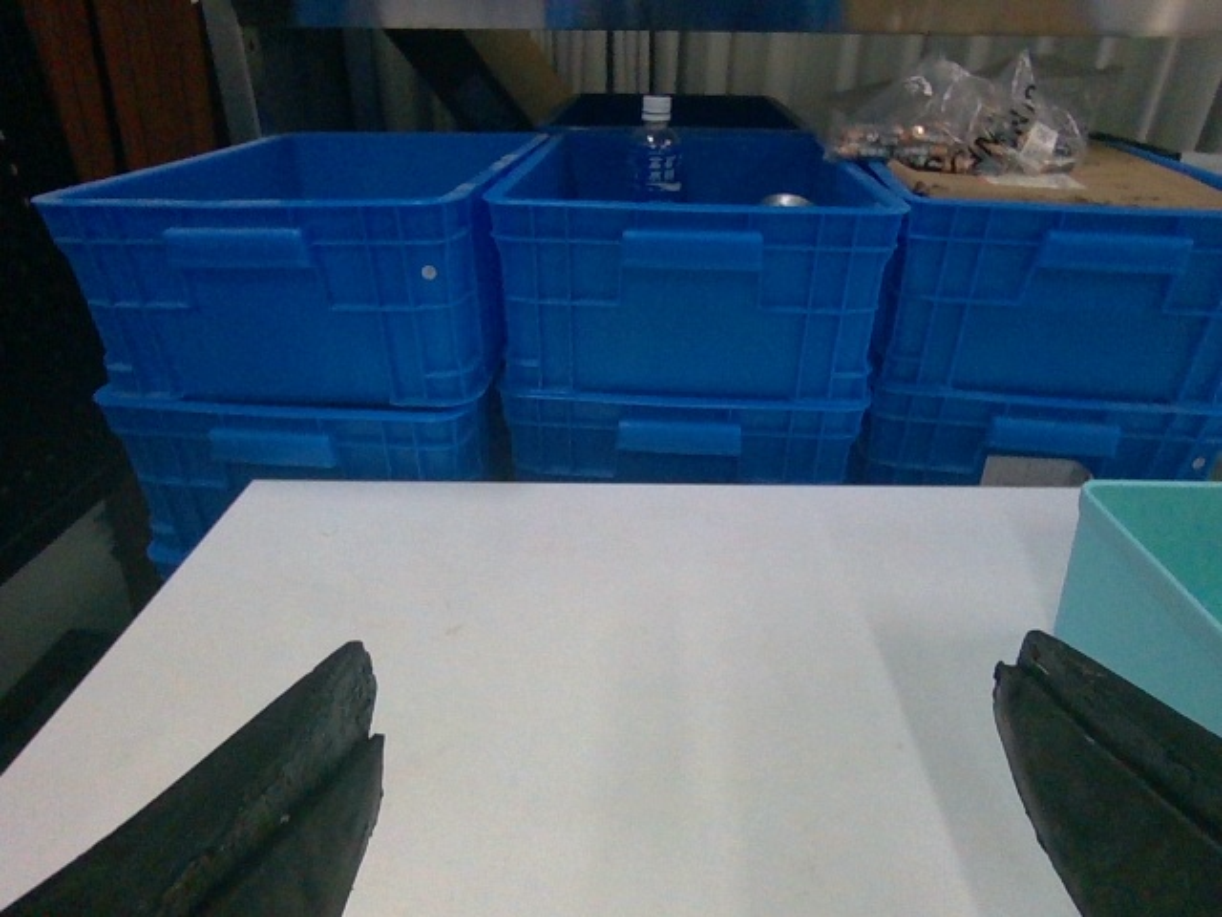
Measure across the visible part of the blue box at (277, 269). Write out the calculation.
Physical size ≈ 31.3 cm
Edge pixels: (73, 269), (497, 269)
Apparent size = 497 − 73 = 424 px
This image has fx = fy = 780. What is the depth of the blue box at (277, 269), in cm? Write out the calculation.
Distance = focal length × physical size / apparent size = 780 × 31.3 / 424 = 57.6 cm
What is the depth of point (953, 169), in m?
0.756
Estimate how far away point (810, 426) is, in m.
0.652
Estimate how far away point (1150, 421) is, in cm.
65.6
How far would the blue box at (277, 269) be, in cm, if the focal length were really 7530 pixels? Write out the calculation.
Distance = focal length × physical size / apparent size = 7530 × 31.3 / 424 = 555.9 cm
